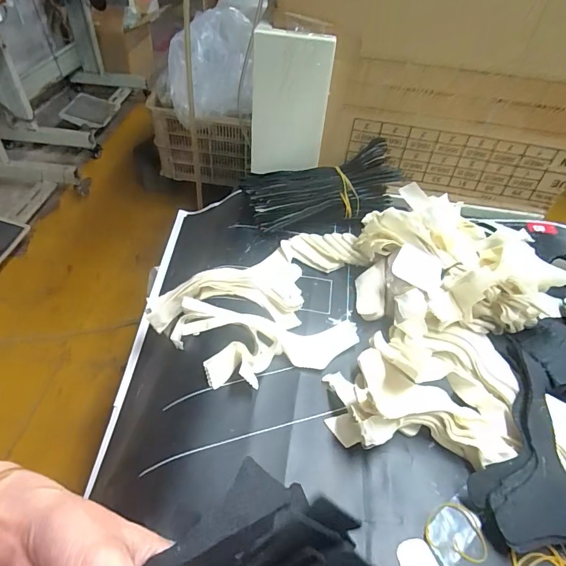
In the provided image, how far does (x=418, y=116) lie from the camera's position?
53.9cm

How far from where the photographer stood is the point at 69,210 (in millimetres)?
1655

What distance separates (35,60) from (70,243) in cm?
93.6

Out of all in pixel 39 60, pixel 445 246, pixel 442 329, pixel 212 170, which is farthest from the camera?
pixel 39 60

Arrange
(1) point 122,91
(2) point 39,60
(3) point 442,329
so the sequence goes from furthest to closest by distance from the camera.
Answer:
(1) point 122,91 > (2) point 39,60 > (3) point 442,329

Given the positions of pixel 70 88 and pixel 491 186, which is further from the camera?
pixel 70 88

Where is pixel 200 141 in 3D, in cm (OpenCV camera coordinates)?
(-28.3, -48.4, 139.6)

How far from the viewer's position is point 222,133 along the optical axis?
4.424ft

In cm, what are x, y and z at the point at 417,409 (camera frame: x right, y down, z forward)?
(11.3, 10.6, 34.1)

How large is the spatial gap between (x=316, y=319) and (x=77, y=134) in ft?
5.683

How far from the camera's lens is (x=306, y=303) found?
0.455 m

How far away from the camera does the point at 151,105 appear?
1331 millimetres

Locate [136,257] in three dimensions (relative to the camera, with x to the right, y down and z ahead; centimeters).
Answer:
(-53.4, -9.2, 148.6)

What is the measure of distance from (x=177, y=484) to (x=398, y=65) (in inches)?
20.12

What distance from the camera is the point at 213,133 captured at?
135.6 cm

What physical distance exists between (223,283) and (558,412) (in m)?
0.341

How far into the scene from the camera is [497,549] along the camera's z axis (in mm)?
301

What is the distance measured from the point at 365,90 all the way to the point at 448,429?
411mm

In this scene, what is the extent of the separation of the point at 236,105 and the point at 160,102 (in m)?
0.272

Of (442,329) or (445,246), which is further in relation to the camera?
(445,246)

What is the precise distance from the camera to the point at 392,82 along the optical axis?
0.512 meters

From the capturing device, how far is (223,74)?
123.9 centimetres

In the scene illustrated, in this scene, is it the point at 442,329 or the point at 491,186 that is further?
the point at 491,186
